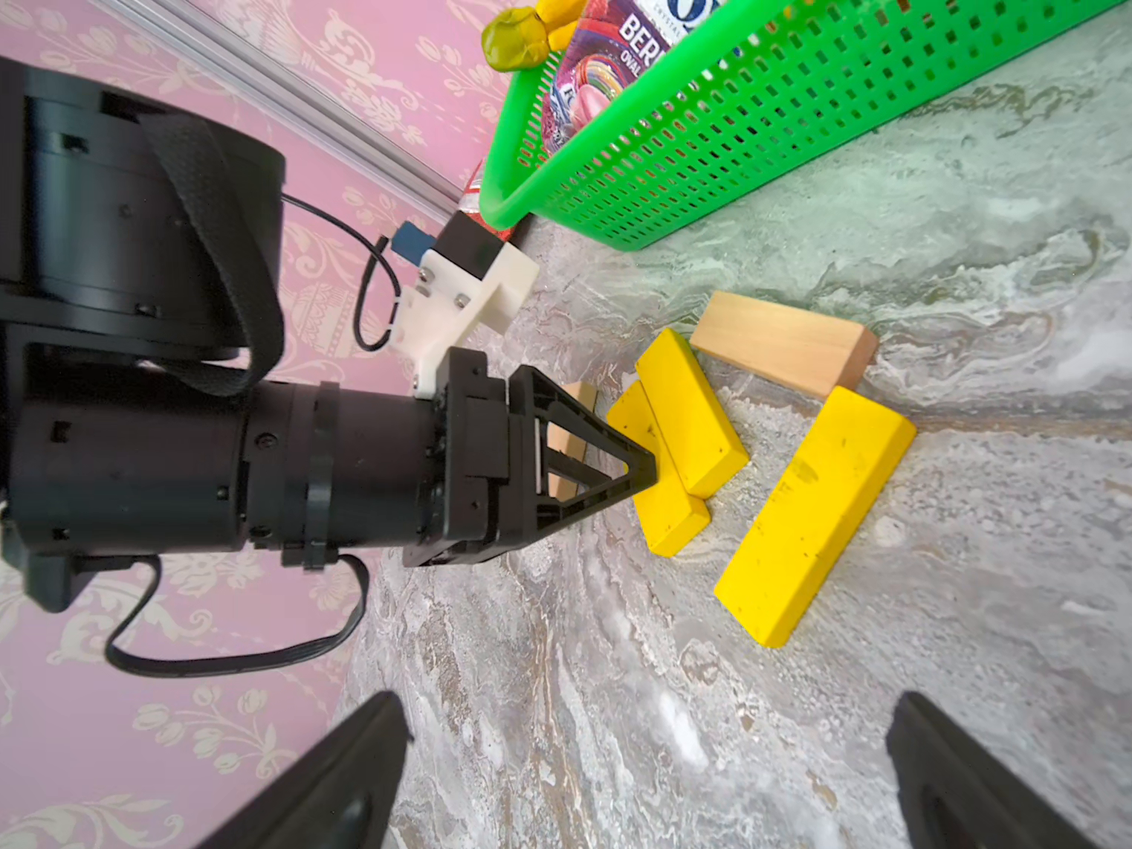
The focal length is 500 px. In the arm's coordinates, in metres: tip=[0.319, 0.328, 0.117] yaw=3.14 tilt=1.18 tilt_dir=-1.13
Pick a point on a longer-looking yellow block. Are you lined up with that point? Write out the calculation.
Longer-looking yellow block: pixel (861, 435)
Spot straight below the gripper: (881, 737)
Error right in the image ≈ 0.021 m (measured in the arm's xy plane; from this camera angle, the point appears left of the landing spot)
Error up in the image ≈ 0.086 m
Image right, in the arm's axes = (cos(yaw), sin(yaw)) = (cos(3.14), sin(3.14)) = (-1.000, 0.002)
Image up, in the arm's axes = (-sin(yaw), cos(yaw)) = (-0.002, -1.000)
Move = error right * image right + error up * image up = 0.021 * (-1.000, 0.002) + 0.086 * (-0.002, -1.000) = (-0.021, -0.086) m
New position = tip + move = (0.319, 0.328) + (-0.021, -0.086) = (0.298, 0.242) m
Length of the move = sqrt((-0.021)^2 + (-0.086)^2) = 0.089 m
Lined up (within 0.02 m)? 0.089 >= 0.02, so no
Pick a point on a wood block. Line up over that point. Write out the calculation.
Wood block: pixel (812, 351)
Spot straight below the gripper: (881, 737)
Error right in the image ≈ 0.010 m (measured in the arm's xy plane; from this camera angle, the point appears left of the landing spot)
Error up in the image ≈ 0.126 m
Image right, in the arm's axes = (cos(yaw), sin(yaw)) = (cos(3.14), sin(3.14)) = (-1.000, 0.002)
Image up, in the arm's axes = (-sin(yaw), cos(yaw)) = (-0.002, -1.000)
Move = error right * image right + error up * image up = 0.010 * (-1.000, 0.002) + 0.126 * (-0.002, -1.000) = (-0.010, -0.126) m
New position = tip + move = (0.319, 0.328) + (-0.010, -0.126) = (0.309, 0.202) m
Length of the move = sqrt((-0.010)^2 + (-0.126)^2) = 0.126 m
Lined up already (within 0.02 m)? 0.126 >= 0.02, so no
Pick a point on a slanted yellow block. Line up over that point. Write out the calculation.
Slanted yellow block: pixel (697, 432)
Spot straight below the gripper: (881, 737)
Error right in the image ≈ -0.051 m
Error up in the image ≈ 0.117 m
Image right, in the arm's axes = (cos(yaw), sin(yaw)) = (cos(3.14), sin(3.14)) = (-1.000, 0.002)
Image up, in the arm's axes = (-sin(yaw), cos(yaw)) = (-0.002, -1.000)
Move = error right * image right + error up * image up = -0.051 * (-1.000, 0.002) + 0.117 * (-0.002, -1.000) = (0.051, -0.117) m
New position = tip + move = (0.319, 0.328) + (0.051, -0.117) = (0.370, 0.211) m
Length of the move = sqrt(0.051^2 + (-0.117)^2) = 0.128 m
Lined up already (within 0.02 m)? 0.128 >= 0.02, so no
